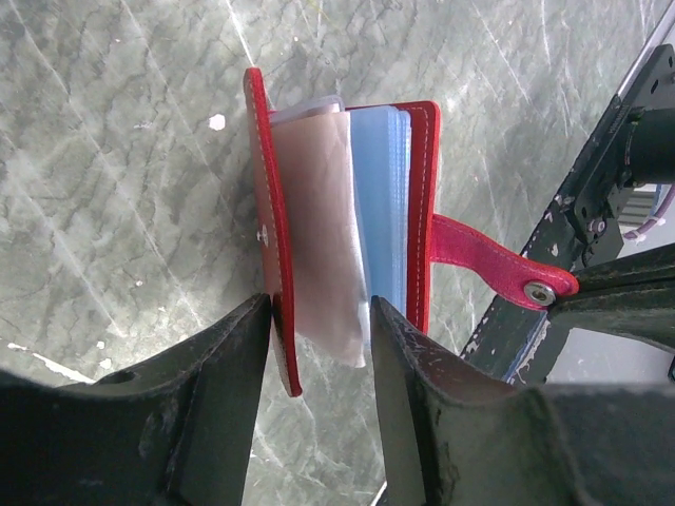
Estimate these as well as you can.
**Question:** Is the card holder seen at <437, 237> leftward or rightward of the gripper? Reply in plain English.
**Answer:** For the card holder seen at <437, 237>, it's right.

**Question:** what's the forward distance to the card holder seen at <437, 237> from the fingertips along the approach axis
(Unit: cm) Reply in plain English.
**Answer:** Approximately 2.5 centimetres.

